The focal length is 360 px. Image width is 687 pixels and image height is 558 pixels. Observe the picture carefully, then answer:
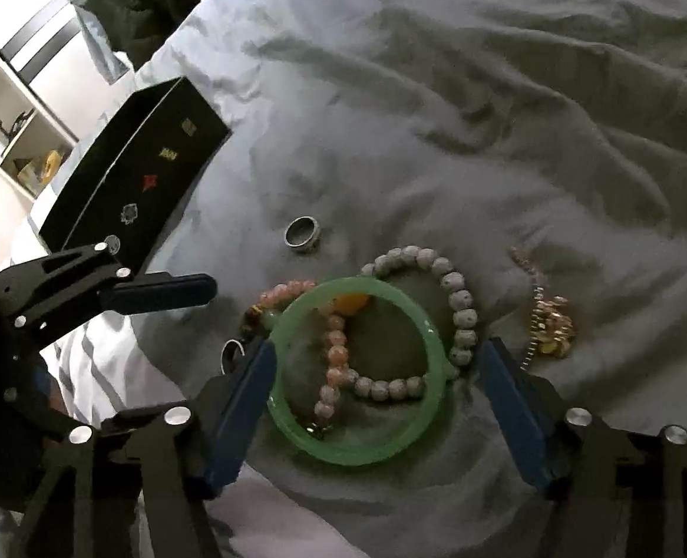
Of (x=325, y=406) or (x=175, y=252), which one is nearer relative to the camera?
(x=325, y=406)

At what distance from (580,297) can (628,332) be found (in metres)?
0.024

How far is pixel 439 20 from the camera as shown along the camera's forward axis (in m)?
0.180

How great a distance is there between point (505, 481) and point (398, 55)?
0.247m

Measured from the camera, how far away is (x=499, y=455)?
103 mm

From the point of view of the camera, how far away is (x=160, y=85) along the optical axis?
0.261 meters

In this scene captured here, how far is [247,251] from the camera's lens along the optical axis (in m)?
0.201

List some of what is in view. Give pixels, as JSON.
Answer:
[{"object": "green bangle", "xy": [362, 375]}]

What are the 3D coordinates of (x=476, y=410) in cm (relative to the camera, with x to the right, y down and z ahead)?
(4.5, 4.7, 11.6)

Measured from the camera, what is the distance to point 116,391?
195 millimetres

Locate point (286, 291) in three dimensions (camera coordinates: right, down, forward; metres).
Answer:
(-0.028, 0.006, 0.173)

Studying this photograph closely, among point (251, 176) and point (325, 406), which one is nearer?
point (325, 406)

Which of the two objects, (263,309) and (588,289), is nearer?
(588,289)

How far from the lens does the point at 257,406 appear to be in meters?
0.099

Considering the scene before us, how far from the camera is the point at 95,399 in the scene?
20.1cm

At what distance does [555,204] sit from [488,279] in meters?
0.046

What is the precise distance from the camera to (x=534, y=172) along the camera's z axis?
0.145 meters

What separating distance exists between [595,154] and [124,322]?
30.0 cm
